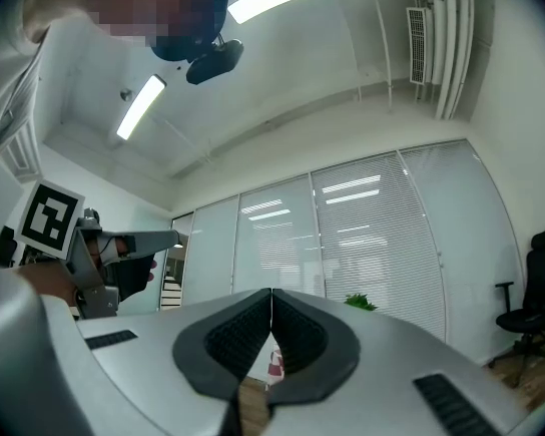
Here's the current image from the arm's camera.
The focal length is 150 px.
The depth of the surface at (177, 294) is 2.64 meters.
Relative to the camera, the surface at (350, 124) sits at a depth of 1.82 meters.
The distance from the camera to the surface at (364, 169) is 1.52 meters.
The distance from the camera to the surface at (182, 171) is 3.50 meters.
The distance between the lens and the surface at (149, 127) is 2.20 meters.
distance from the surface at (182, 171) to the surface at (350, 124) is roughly 3.81 meters
